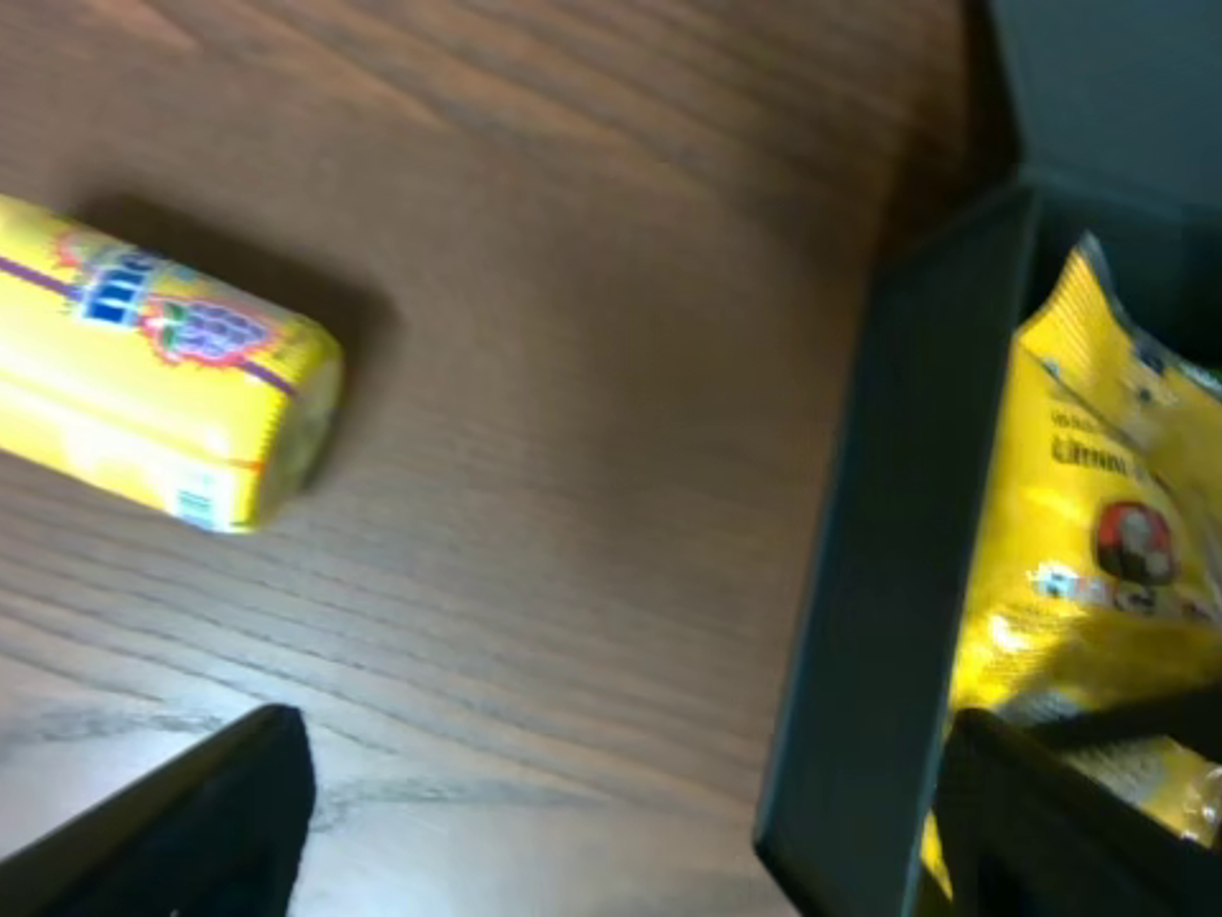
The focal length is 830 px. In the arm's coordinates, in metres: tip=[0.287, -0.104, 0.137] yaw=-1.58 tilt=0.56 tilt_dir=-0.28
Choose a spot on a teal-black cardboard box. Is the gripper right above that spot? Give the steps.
Teal-black cardboard box: pixel (1218, 115)
Going straight down, the gripper lands at: (530, 616)
Gap right in the image ≈ 0.168 m
Gap up in the image ≈ 0.132 m
Image right, in the arm's axes = (cos(yaw), sin(yaw)) = (cos(-1.58), sin(-1.58)) = (-0.009, -1.000)
Image up, in the arm's axes = (-sin(yaw), cos(yaw)) = (1.000, -0.009)
Move = gap right × image right + gap up × image up = 0.168 × (-0.009, -1.000) + 0.132 × (1.000, -0.009) = (0.130, -0.169) m
New position = tip + move = (0.287, -0.104) + (0.130, -0.169) = (0.417, -0.273) m
Distance to move = √(0.130² + (-0.169)²) = 0.213 m
Lined up (within 0.02 m)? 0.213 ≥ 0.02, so no
